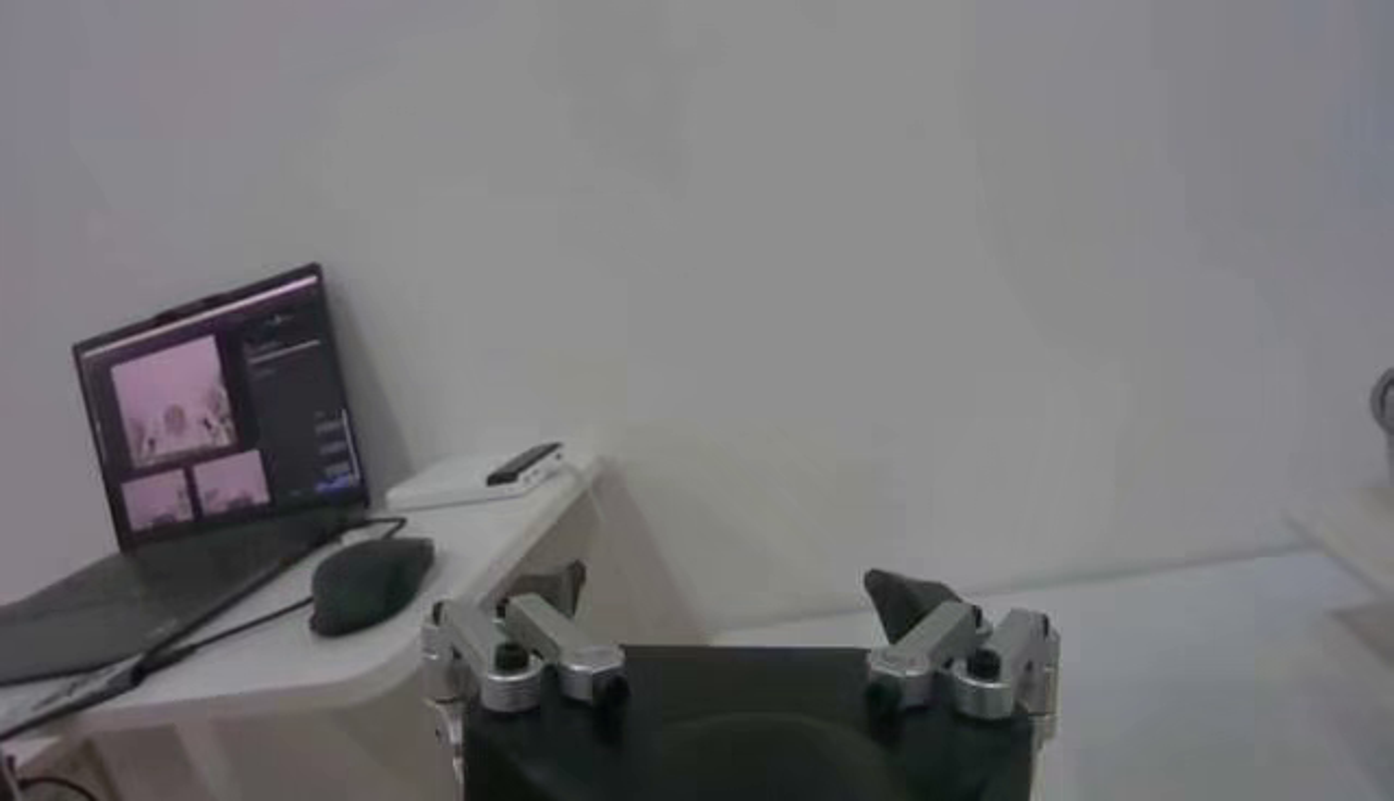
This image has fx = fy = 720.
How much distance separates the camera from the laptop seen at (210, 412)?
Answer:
75.6 centimeters.
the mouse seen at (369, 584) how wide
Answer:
8.1 centimeters.
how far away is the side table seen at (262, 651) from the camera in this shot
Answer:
44.3 centimeters.
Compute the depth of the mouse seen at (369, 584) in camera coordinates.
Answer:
44.2 centimeters.
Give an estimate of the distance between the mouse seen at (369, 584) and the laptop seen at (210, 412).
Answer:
45.8 centimeters.
